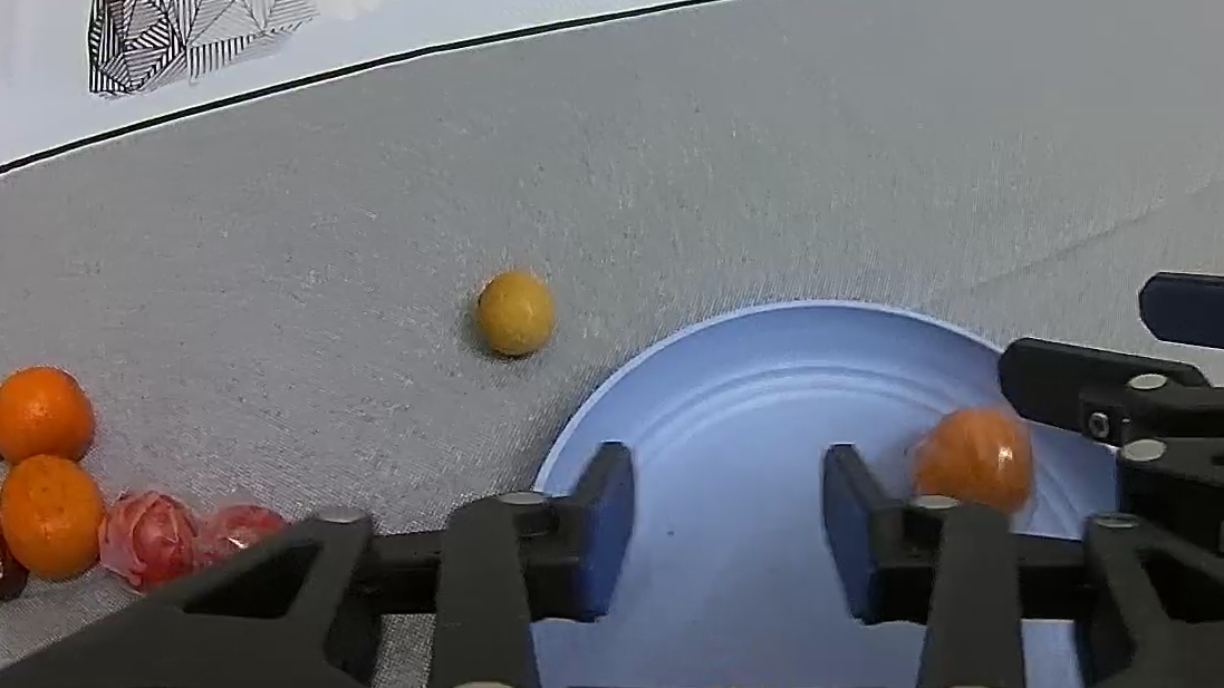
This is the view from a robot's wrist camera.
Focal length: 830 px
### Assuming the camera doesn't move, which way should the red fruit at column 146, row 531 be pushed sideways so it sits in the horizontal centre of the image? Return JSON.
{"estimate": "right"}

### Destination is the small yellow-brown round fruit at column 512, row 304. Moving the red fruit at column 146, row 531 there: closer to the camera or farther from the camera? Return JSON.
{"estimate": "farther"}

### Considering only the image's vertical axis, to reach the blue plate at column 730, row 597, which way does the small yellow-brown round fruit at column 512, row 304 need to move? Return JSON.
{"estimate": "down"}

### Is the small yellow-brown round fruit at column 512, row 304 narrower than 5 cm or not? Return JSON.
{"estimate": true}

